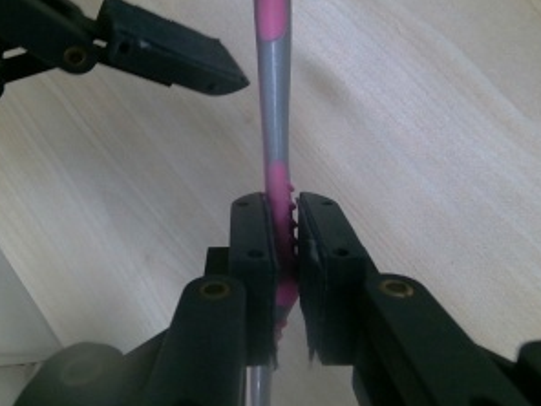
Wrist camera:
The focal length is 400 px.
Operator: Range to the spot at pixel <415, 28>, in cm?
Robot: 16.5 centimetres
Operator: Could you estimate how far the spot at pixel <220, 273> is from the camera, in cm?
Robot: 8.3 centimetres
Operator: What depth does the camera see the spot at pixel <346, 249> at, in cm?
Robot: 7.9 centimetres
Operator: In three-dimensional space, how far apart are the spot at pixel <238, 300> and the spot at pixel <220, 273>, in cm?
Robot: 1.6 centimetres
